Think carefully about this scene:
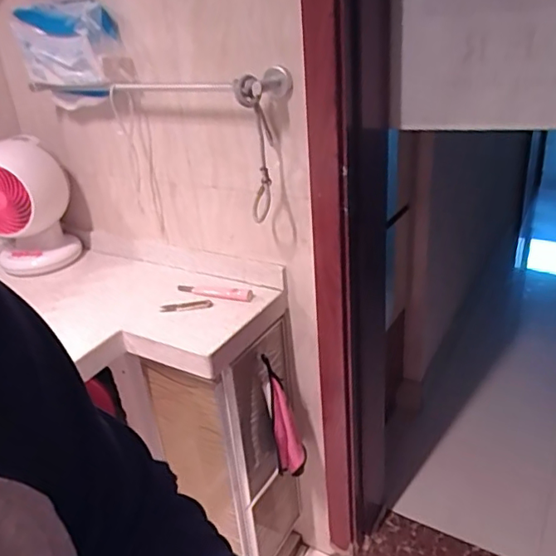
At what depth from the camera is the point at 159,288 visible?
43.03 inches

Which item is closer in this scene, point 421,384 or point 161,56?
point 161,56

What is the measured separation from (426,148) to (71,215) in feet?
2.704

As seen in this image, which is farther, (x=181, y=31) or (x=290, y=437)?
(x=290, y=437)

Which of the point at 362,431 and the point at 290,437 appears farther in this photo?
the point at 362,431

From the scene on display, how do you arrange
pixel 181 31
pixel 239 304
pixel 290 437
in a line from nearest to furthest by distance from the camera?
pixel 181 31, pixel 239 304, pixel 290 437

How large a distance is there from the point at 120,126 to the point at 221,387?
540 mm

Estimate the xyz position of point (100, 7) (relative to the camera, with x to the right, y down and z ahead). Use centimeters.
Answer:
(-31.1, -47.5, 93.5)

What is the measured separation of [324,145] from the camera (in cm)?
88.0

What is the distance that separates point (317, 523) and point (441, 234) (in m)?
0.843

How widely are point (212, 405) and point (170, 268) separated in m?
0.321

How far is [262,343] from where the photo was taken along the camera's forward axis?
1.043 m

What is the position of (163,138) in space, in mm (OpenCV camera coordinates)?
(-221, -268, 1025)

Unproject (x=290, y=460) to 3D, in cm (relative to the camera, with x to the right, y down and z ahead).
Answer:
(2.5, 38.5, 113.3)

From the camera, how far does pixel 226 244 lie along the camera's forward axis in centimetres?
108.6

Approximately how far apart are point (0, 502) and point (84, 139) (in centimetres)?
107.5

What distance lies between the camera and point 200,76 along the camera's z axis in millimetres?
922

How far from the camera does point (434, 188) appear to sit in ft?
4.417

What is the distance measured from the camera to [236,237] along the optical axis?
106.4cm

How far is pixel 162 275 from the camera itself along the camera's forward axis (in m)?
1.138

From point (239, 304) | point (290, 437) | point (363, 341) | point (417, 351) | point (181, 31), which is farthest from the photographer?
point (417, 351)

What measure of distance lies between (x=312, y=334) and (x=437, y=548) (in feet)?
2.314

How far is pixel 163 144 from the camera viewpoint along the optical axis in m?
1.035
